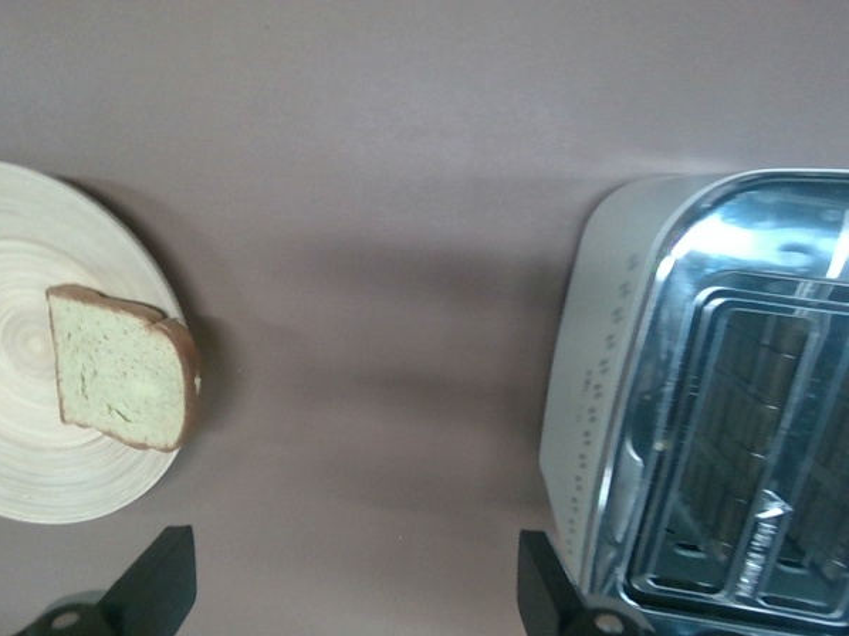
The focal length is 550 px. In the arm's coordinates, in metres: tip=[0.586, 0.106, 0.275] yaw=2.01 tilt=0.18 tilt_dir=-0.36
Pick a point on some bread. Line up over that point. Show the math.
Bread: pixel (124, 366)
Spot straight below the gripper: (427, 333)
Gap right in the picture ≈ -0.229 m
Gap up in the picture ≈ -0.019 m
Picture right, in the arm's axes = (cos(yaw), sin(yaw)) = (cos(2.01), sin(2.01)) = (-0.425, 0.905)
Picture up, in the arm's axes = (-sin(yaw), cos(yaw)) = (-0.905, -0.425)
Move = gap right * picture right + gap up * picture up = -0.229 * (-0.425, 0.905) + (-0.019) * (-0.905, -0.425) = (0.115, -0.199) m
New position = tip + move = (0.586, 0.106) + (0.115, -0.199) = (0.701, -0.093) m
Distance to move = sqrt(0.115^2 + (-0.199)^2) = 0.230 m
Already lined up (within 0.02 m)? 0.230 >= 0.02, so no
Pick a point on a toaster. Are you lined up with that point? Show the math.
Toaster: pixel (608, 412)
Spot straight below the gripper: (427, 333)
Gap right in the picture ≈ 0.097 m
Gap up in the picture ≈ 0.002 m
Picture right, in the arm's axes = (cos(yaw), sin(yaw)) = (cos(2.01), sin(2.01)) = (-0.425, 0.905)
Picture up, in the arm's axes = (-sin(yaw), cos(yaw)) = (-0.905, -0.425)
Move = gap right * picture right + gap up * picture up = 0.097 * (-0.425, 0.905) + 0.002 * (-0.905, -0.425) = (-0.043, 0.087) m
New position = tip + move = (0.586, 0.106) + (-0.043, 0.087) = (0.543, 0.193) m
Distance to move = sqrt((-0.043)^2 + 0.087^2) = 0.097 m
Lined up (within 0.02 m)? 0.097 >= 0.02, so no
